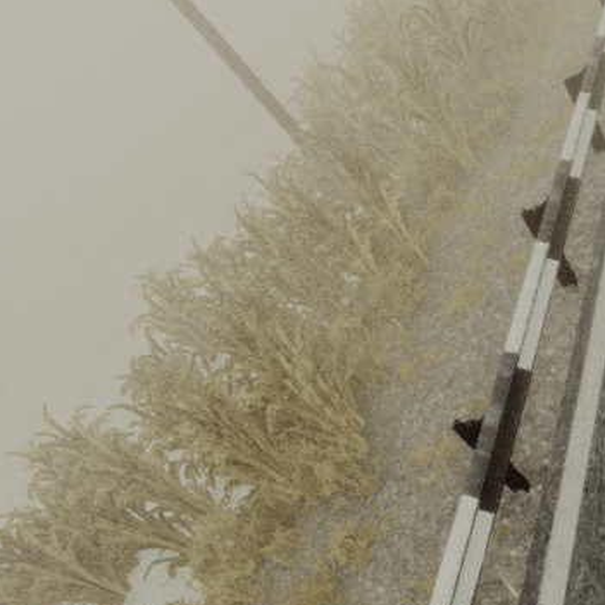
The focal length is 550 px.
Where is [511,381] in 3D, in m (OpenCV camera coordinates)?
(1.34, 0.51, 3.33)

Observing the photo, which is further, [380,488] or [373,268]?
[373,268]

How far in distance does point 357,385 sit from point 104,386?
934cm

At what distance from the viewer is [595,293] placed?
4.42 m

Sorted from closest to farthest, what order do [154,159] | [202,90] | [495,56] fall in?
1. [495,56]
2. [154,159]
3. [202,90]

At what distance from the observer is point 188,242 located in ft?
56.5

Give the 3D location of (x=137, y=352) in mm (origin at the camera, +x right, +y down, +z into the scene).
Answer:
(-3806, 1252, 13607)

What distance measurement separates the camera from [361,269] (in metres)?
6.27

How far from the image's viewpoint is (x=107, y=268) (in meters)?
23.6

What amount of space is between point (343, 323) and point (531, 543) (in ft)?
10.8

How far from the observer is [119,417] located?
453 inches

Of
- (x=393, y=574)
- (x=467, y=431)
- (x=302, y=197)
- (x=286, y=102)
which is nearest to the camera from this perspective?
(x=467, y=431)

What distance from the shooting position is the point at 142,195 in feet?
99.7

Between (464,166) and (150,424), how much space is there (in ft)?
17.1

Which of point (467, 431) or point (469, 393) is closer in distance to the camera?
point (467, 431)

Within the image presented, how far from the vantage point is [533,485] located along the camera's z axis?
3.71 meters

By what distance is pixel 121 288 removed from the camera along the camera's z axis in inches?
761

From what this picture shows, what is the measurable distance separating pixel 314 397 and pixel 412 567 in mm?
1706

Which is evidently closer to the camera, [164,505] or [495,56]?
[164,505]

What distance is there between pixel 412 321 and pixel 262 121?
17.0 metres

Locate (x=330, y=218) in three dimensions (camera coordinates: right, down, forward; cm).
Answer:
(38, -99, 679)

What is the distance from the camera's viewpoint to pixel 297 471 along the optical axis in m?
4.90

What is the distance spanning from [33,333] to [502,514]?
24.7 meters
